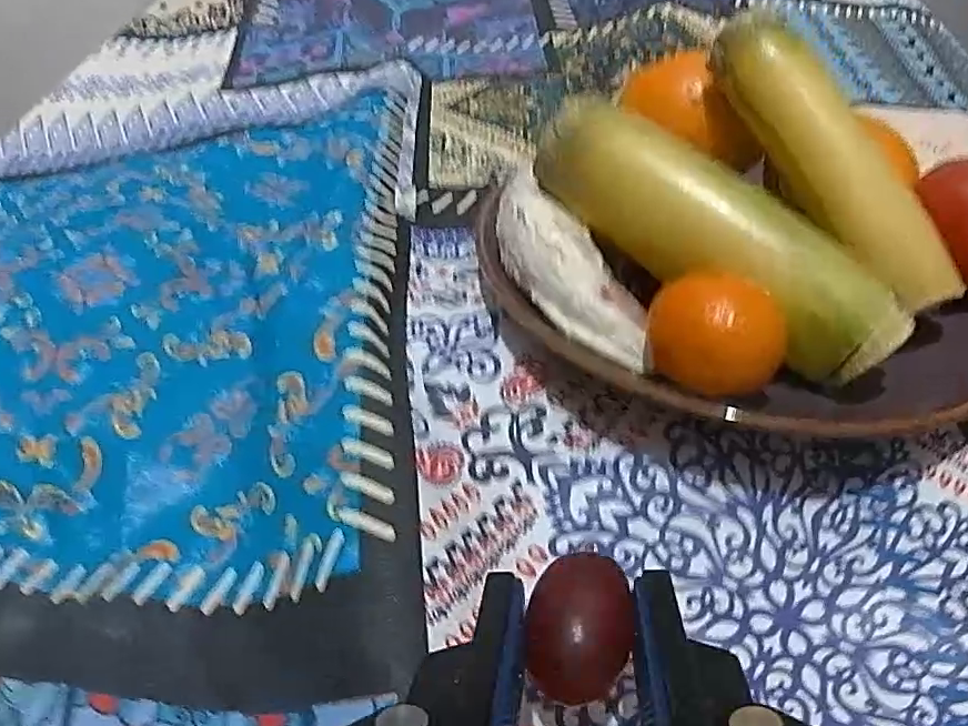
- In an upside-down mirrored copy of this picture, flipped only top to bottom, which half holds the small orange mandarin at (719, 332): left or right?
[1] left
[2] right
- 2
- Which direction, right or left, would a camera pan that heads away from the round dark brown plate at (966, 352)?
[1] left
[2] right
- 1
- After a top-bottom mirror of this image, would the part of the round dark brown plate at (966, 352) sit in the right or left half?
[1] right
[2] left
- 1
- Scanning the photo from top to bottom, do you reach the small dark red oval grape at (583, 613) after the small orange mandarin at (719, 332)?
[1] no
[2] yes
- 2
